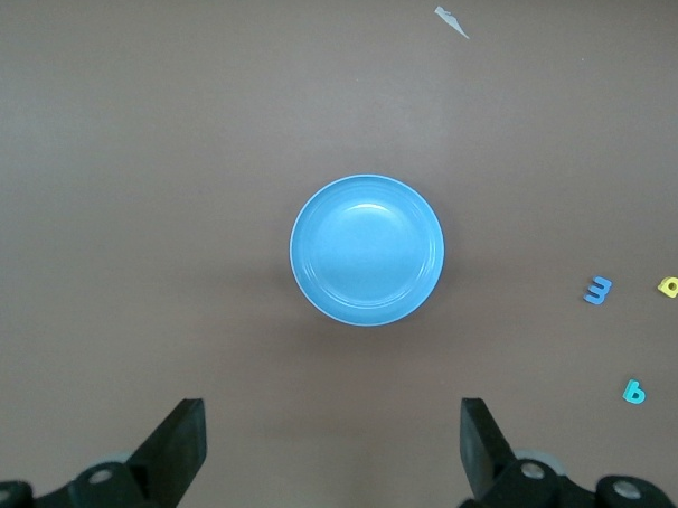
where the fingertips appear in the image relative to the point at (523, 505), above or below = above
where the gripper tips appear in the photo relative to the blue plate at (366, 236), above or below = below
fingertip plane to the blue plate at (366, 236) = 16 inches
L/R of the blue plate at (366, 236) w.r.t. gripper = right
